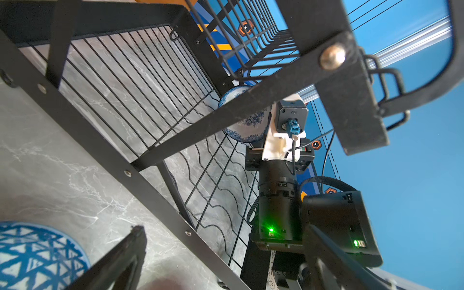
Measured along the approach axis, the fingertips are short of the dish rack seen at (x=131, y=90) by 0.197 metres.
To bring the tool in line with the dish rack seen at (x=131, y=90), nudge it left.
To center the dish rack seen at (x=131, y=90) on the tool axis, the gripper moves 0.142 metres to the left and 0.043 metres up.
